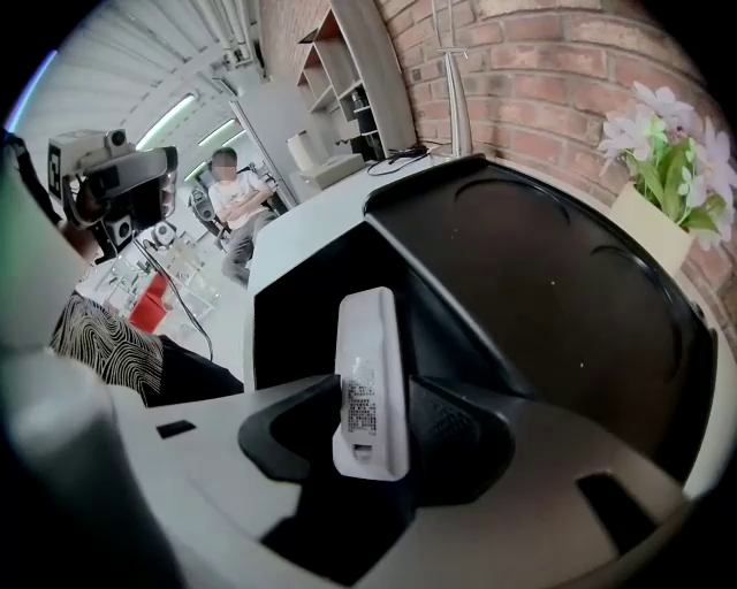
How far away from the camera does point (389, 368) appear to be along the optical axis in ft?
0.320

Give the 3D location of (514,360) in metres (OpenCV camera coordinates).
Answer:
(0.054, 0.026, 0.053)

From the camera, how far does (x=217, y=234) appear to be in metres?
1.150

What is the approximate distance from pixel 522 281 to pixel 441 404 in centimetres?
6.7

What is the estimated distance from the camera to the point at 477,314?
68mm

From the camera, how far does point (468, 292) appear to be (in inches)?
2.93

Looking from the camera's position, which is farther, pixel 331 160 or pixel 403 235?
pixel 331 160

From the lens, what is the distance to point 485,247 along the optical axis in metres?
0.083

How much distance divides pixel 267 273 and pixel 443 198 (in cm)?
28.8

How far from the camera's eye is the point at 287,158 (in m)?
1.217

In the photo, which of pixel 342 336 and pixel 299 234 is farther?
pixel 299 234

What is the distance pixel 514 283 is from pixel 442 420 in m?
0.070

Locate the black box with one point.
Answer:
(554, 276)

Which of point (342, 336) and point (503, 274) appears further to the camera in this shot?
point (342, 336)

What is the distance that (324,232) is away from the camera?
0.956 feet

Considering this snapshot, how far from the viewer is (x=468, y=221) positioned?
98 mm

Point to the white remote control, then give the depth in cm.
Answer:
(370, 344), 10.4 cm

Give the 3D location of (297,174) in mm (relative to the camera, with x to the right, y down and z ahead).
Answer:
(-483, -768, 941)
